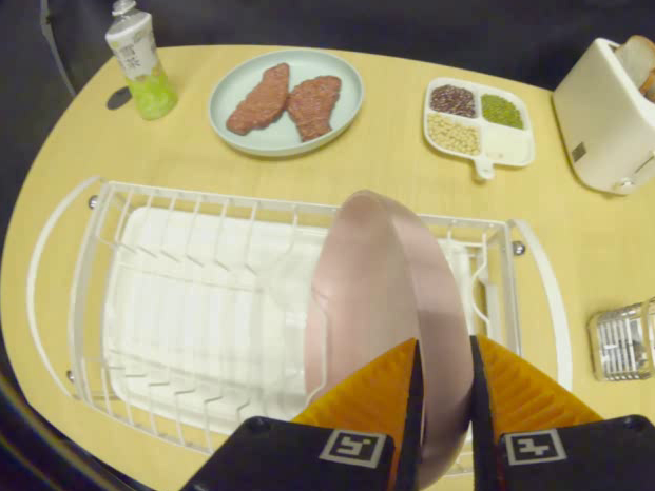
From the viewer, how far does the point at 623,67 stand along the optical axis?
26.7 cm

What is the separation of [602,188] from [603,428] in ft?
1.627

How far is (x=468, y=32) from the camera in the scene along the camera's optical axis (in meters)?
0.471

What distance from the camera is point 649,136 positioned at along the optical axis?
0.830ft

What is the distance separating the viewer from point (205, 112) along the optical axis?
0.473 metres

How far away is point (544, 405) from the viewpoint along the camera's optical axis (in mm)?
76

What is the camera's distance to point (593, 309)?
331mm

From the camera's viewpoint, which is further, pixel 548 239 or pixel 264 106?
pixel 264 106

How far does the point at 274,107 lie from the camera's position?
0.426 m

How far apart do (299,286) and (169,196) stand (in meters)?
0.183

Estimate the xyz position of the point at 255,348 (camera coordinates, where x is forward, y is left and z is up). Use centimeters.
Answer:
(32.2, 7.9, -11.6)

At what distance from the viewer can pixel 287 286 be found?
1.160 ft

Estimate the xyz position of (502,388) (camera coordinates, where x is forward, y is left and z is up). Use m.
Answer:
(0.091, -0.051, -0.056)

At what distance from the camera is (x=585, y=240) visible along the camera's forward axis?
0.374 metres

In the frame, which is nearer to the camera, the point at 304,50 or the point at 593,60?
the point at 593,60

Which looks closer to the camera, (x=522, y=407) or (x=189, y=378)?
(x=522, y=407)

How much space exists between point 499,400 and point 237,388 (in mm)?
280

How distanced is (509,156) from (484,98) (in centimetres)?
13.2

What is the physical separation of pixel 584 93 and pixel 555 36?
241 millimetres

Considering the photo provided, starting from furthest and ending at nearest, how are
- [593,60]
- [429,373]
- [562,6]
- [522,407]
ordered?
1. [562,6]
2. [593,60]
3. [429,373]
4. [522,407]

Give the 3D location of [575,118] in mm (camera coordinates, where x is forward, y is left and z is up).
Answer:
(361, -345, 212)

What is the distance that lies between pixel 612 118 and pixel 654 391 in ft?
1.527

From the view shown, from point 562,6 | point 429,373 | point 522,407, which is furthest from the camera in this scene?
point 562,6
